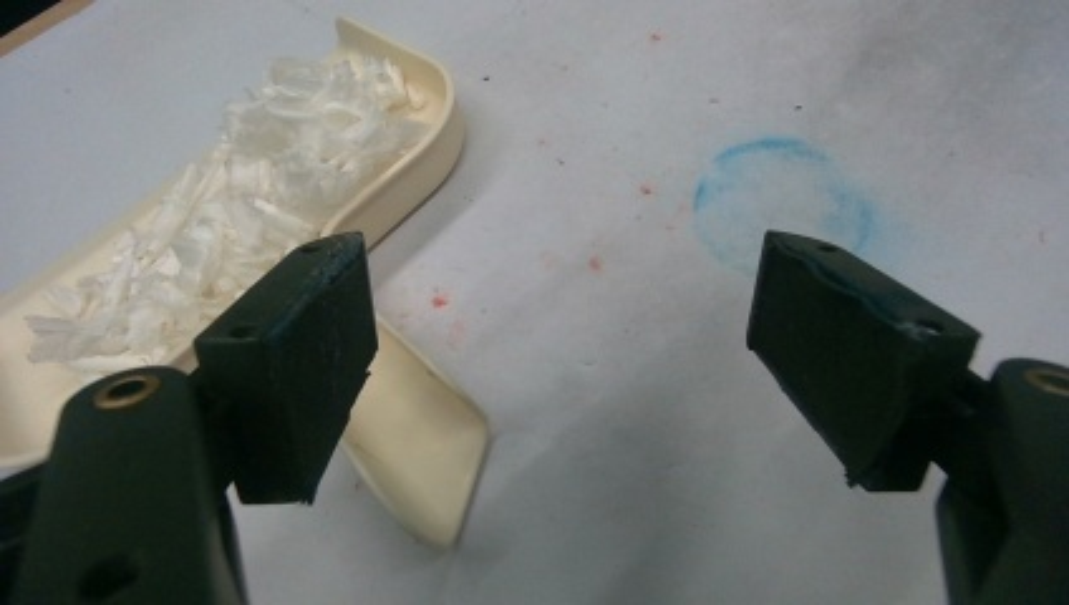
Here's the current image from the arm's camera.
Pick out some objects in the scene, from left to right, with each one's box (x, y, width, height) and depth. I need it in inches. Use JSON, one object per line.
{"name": "cream plastic scoop", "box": [0, 20, 489, 527], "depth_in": 5.4}
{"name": "white shredded paper", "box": [25, 58, 401, 323], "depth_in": 6.2}

